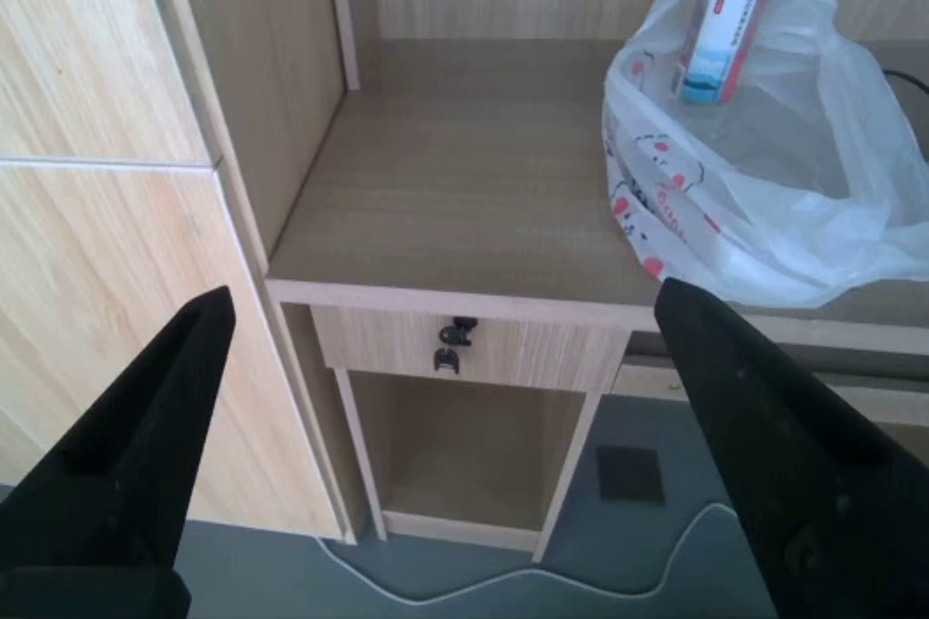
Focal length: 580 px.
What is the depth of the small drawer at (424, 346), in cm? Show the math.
Actual size ≈ 25.6 cm
Edge pixels: (318, 338), (618, 361)
Size in the image = √((618 - 318)² + (361 - 338)²) = 301 px
Depth = focal length × actual size / size in the image = 580 × 25.6 / 301 = 49.3 cm
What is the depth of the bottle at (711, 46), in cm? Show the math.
Actual size ≈ 4.7 cm
Edge pixels: (686, 40), (745, 56)
Size in the image = √((745 - 686)² + (56 - 40)²) = 61 px
Depth = focal length × actual size / size in the image = 580 × 4.7 / 61 = 44.7 cm
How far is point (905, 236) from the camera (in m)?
0.299
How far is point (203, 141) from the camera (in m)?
0.359
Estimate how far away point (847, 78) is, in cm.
46.1
